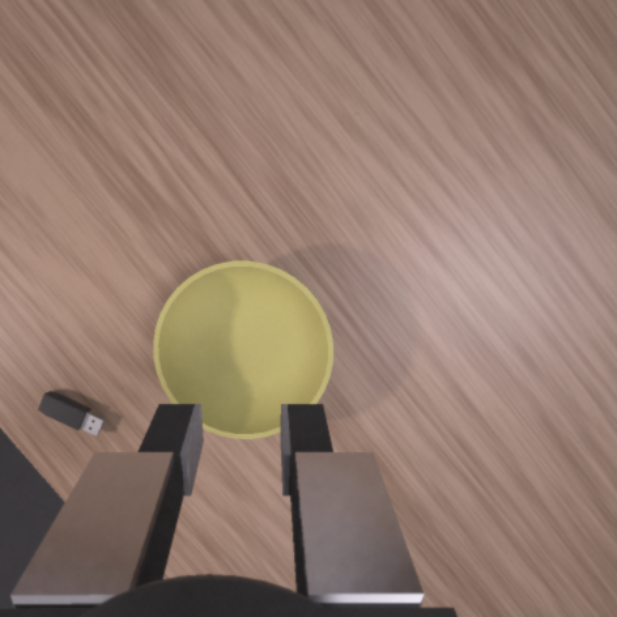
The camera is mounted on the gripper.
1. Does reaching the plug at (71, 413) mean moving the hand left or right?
Left.
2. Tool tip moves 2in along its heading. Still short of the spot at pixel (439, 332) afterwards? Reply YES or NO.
YES.
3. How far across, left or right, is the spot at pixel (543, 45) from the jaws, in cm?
Right 16.4cm.
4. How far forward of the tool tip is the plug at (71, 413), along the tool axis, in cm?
~9.5cm.
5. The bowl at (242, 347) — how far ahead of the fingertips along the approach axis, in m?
~0.103m.
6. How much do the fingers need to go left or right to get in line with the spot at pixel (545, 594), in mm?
Right 192mm.
